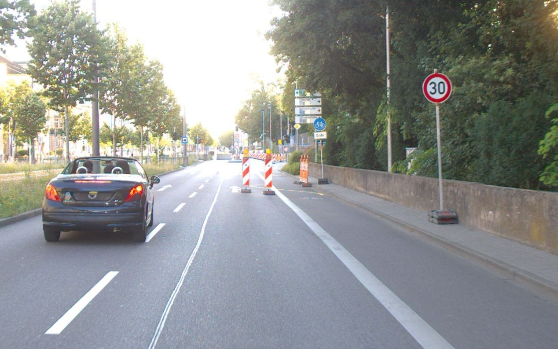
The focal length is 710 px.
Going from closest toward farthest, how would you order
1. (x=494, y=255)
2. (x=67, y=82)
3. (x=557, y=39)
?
1. (x=494, y=255)
2. (x=557, y=39)
3. (x=67, y=82)

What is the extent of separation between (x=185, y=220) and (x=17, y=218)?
11.5 feet

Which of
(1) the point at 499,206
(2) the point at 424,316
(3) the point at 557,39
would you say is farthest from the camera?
(1) the point at 499,206

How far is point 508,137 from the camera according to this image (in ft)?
45.7

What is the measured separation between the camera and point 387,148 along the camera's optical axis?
91.8ft

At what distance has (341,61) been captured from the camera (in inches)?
1133

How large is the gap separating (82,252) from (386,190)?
1274 centimetres

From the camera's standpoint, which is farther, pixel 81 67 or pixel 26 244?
pixel 81 67

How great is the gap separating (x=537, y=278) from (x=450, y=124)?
9050 mm

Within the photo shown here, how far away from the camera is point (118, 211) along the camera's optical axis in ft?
35.7

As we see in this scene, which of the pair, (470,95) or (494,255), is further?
(470,95)

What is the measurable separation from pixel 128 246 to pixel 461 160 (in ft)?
30.6

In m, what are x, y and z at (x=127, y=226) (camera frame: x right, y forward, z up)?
(-2.34, 10.88, -0.77)

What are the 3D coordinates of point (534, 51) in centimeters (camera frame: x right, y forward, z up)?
(537, 1517, 247)

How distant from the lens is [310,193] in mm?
27029

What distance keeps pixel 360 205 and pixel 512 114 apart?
6853 millimetres

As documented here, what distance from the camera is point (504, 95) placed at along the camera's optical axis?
16.9m

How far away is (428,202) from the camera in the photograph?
16.8 meters

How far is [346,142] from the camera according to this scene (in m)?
36.8

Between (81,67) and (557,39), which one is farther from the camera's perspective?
(81,67)

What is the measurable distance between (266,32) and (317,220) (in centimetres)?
1749

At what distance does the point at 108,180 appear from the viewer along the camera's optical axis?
1109 centimetres

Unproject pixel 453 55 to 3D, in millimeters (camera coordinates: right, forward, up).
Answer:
(4064, 16685, 2639)
